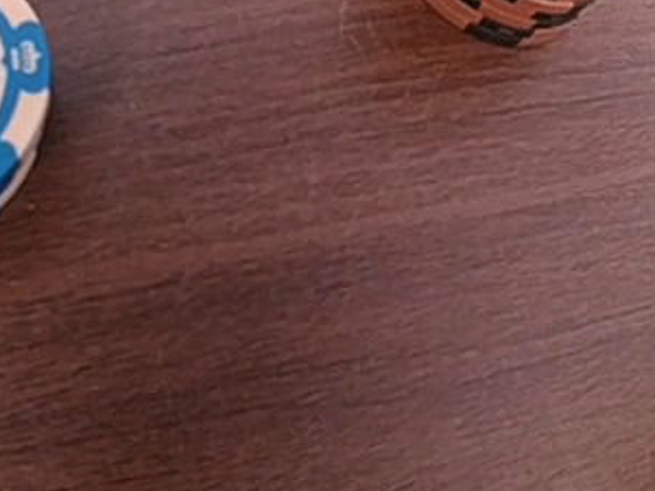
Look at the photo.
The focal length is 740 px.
Question: Is the camera closer to the surface at (632, 217) than to the surface at (5, 40)?
Answer: No

Question: In three-dimensional space, how far apart are the surface at (632, 217) and the surface at (116, 81)? A rough figure will do.
Answer: ~9 cm

Question: Say the depth of the surface at (116, 81). A rough figure will do.
Answer: ~11 cm

